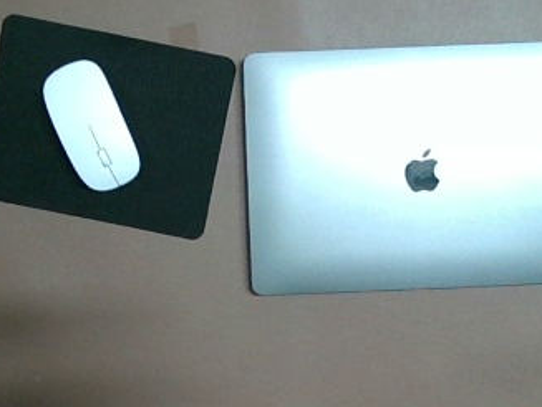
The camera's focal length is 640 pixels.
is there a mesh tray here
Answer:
No.
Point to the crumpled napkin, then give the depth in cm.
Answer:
This photo doesn't show any crumpled napkin.
Give the pixel coordinates of the laptop.
Answer:
column 418, row 167
